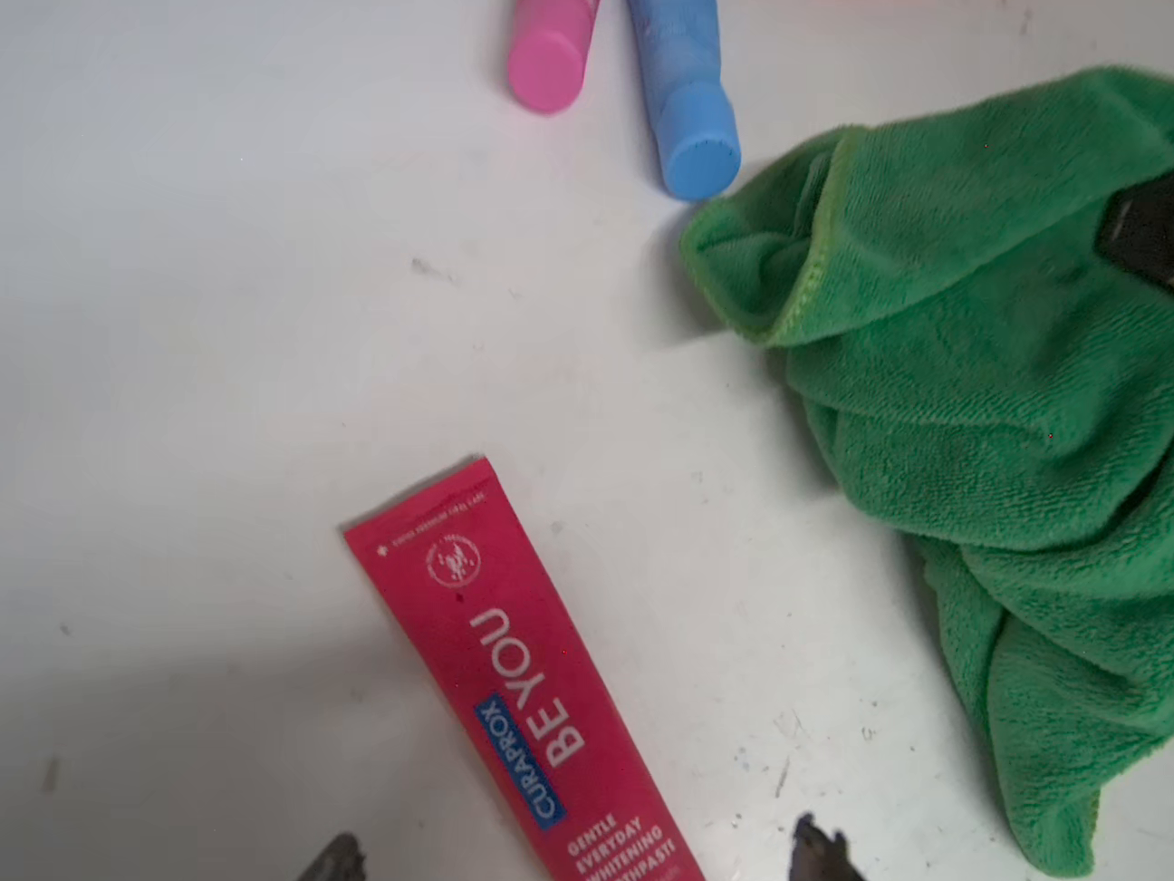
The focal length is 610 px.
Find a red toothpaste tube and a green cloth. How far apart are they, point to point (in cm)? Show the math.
Red toothpaste tube: at (532, 732), depth ≈ 15.0 cm
Green cloth: at (1022, 450), depth ≈ 14.9 cm
Difference in the image plane ≈ 13.7 cm
Depth difference = 15.0 - 14.9 = 0.1 cm
Straight-line distance = sqrt(difference in the image plane^2 + depth difference^2) = sqrt(13.7^2 + 0.1^2) = 13.7 cm
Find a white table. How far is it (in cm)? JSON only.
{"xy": [34, 355], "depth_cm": 17.1}
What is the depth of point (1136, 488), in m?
0.142
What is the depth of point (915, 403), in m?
0.159
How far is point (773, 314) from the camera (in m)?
0.175
